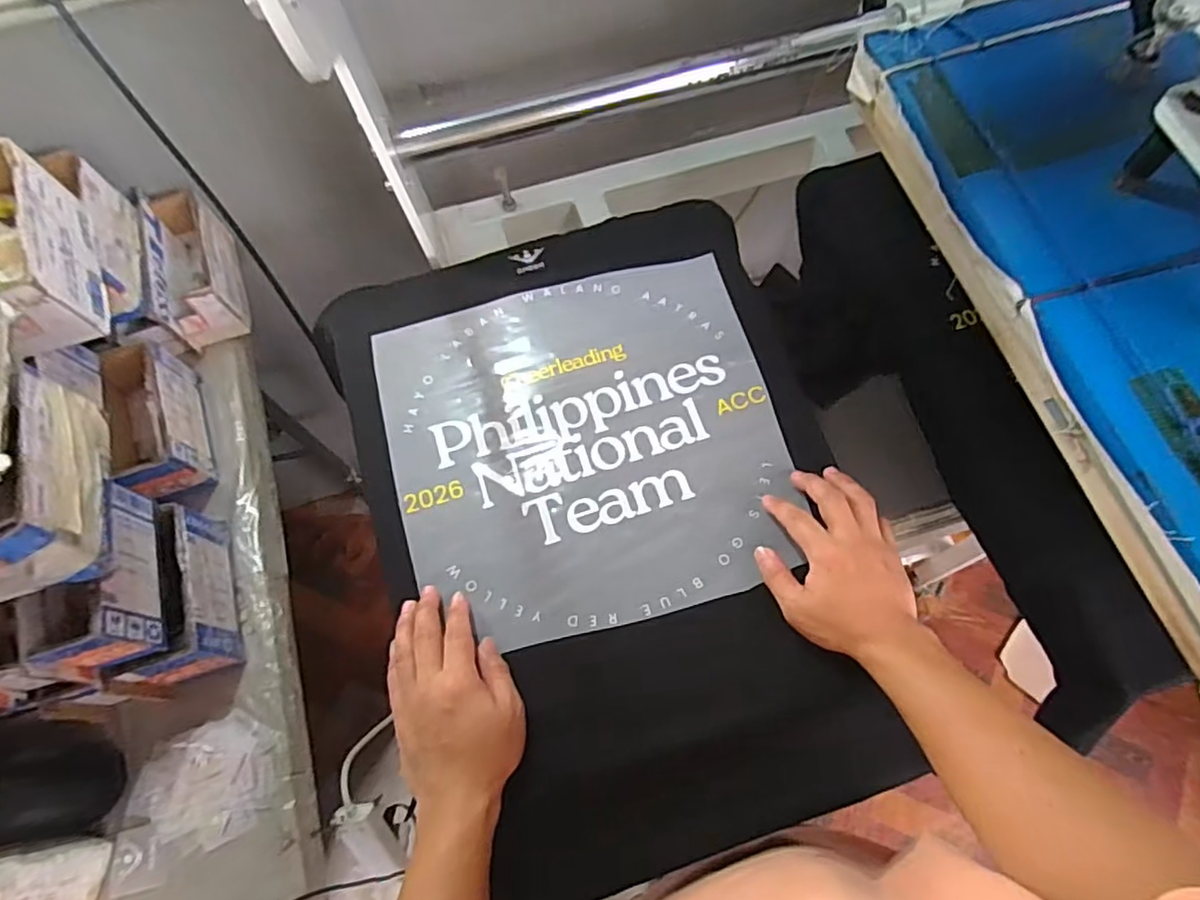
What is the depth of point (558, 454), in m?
0.547
